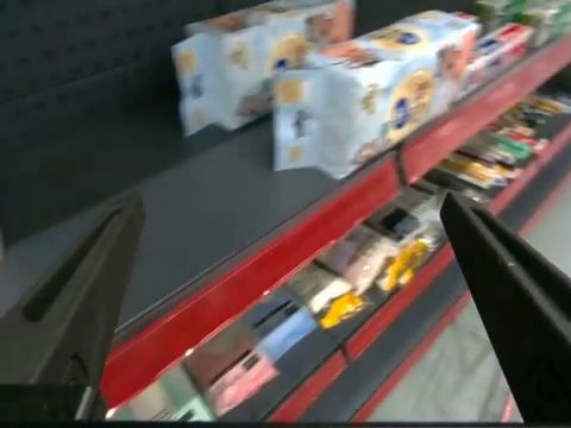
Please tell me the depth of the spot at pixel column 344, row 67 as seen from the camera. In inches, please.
13.2
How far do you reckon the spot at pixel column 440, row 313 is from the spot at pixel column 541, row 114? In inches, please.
27.9
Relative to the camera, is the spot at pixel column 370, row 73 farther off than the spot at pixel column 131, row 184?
No
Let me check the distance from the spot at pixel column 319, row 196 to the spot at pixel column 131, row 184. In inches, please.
7.4
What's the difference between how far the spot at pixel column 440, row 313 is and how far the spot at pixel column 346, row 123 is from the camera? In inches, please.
32.5
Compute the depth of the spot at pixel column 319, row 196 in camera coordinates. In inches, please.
14.4
